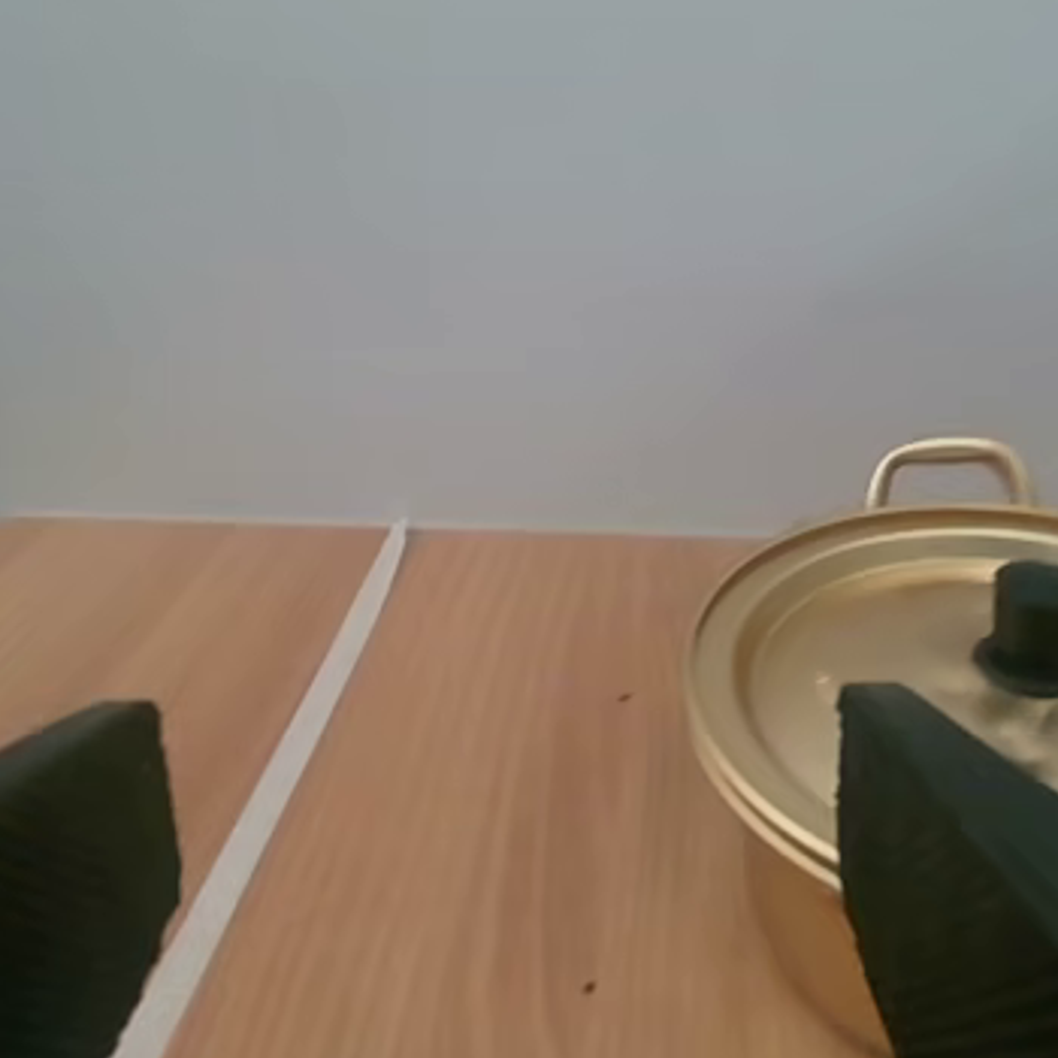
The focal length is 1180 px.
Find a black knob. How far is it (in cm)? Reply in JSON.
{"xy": [1041, 630], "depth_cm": 27.3}
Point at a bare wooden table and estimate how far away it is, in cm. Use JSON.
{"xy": [473, 980], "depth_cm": 29.7}
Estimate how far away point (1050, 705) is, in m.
0.273
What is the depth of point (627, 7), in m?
0.417
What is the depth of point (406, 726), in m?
0.393
